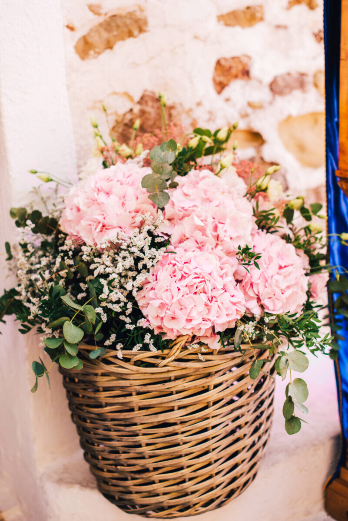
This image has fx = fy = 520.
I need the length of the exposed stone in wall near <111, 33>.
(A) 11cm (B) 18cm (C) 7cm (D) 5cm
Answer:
(B) 18cm
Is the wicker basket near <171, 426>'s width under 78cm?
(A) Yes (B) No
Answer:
(A) Yes
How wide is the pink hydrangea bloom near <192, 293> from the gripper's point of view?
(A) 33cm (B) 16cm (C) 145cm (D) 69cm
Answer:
(B) 16cm
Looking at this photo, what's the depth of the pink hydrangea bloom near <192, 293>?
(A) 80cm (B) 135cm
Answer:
(A) 80cm
